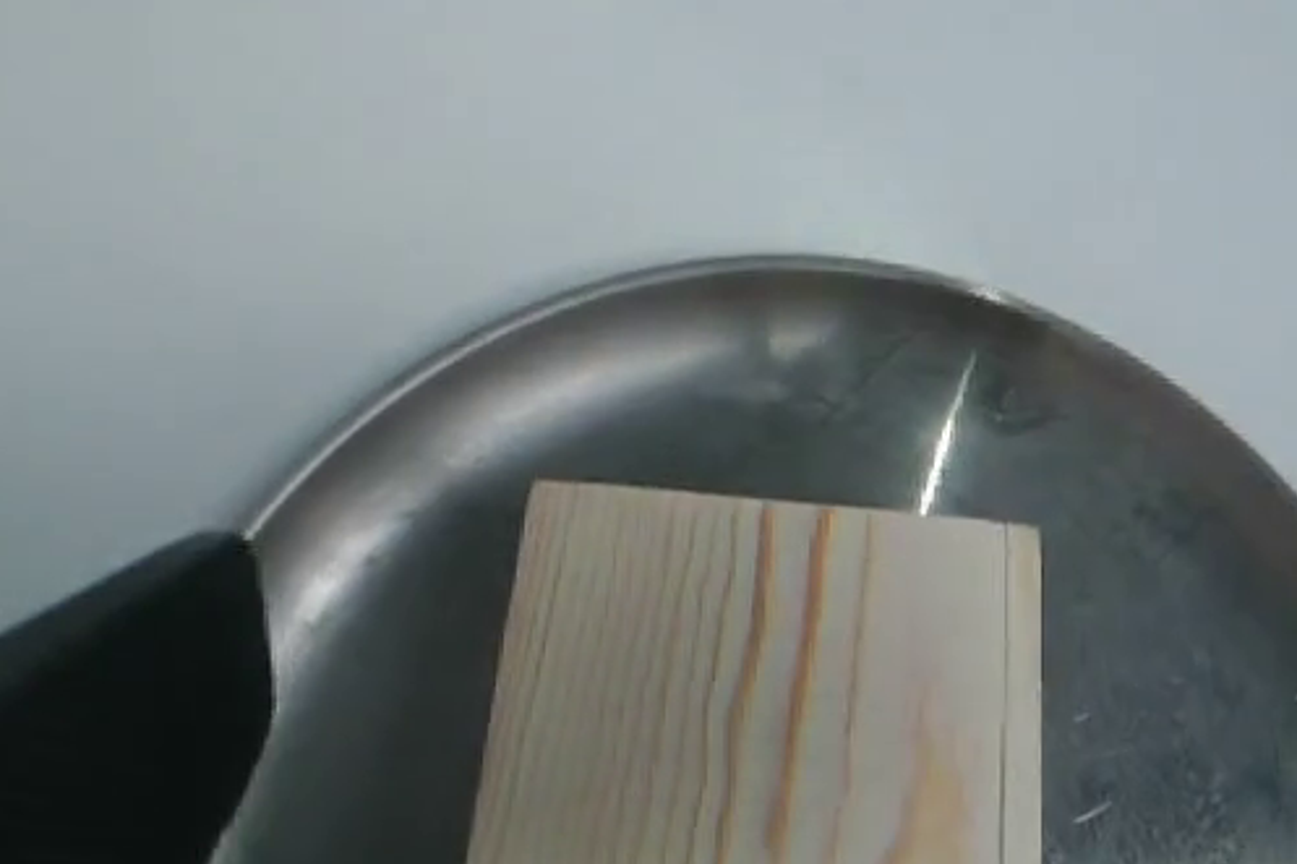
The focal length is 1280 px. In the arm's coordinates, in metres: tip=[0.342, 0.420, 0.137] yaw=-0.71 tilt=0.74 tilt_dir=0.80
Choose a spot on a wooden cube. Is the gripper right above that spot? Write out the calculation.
Wooden cube: at (771, 627)
Going straight down, the gripper lands at: (750, 747)
Error right in the picture ≈ 0.003 m
Error up in the picture ≈ 0.017 m
Picture right, in the arm's axes = (cos(yaw), sin(yaw)) = (cos(-0.71), sin(-0.71)) = (0.758, -0.652)
Picture up, in the arm's axes = (-sin(yaw), cos(yaw)) = (0.652, 0.758)
Move = error right * picture right + error up * picture up = 0.003 * (0.758, -0.652) + 0.017 * (0.652, 0.758) = (0.013, 0.011) m
Target = tip + move = (0.342, 0.420) + (0.013, 0.011) = (0.355, 0.431) m
Distance to move = sqrt(0.013^2 + 0.011^2) = 0.017 m
Lined up (within 0.02 m)? 0.017 < 0.02, so yes
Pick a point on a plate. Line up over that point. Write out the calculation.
Plate: at (729, 327)
Going straight down, the gripper lands at: (750, 747)
Error right in the picture ≈ -0.001 m
Error up in the picture ≈ 0.097 m
Picture right, in the arm's axes = (cos(yaw), sin(yaw)) = (cos(-0.71), sin(-0.71)) = (0.758, -0.652)
Picture up, in the arm's axes = (-sin(yaw), cos(yaw)) = (0.652, 0.758)
Move = error right * picture right + error up * picture up = -0.001 * (0.758, -0.652) + 0.097 * (0.652, 0.758) = (0.062, 0.074) m
Target = tip + move = (0.342, 0.420) + (0.062, 0.074) = (0.404, 0.494) m
Distance to move = sqrt(0.062^2 + 0.074^2) = 0.097 m
Lined up before the move (within 0.02 m)? 0.097 >= 0.02, so no
